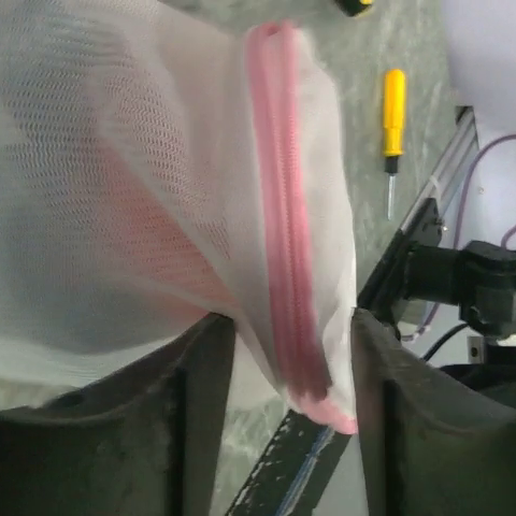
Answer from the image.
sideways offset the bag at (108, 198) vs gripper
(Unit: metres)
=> Around 0.054 metres to the left.
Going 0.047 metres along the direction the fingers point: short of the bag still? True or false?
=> False.
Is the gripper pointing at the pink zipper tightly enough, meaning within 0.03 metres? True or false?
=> False.
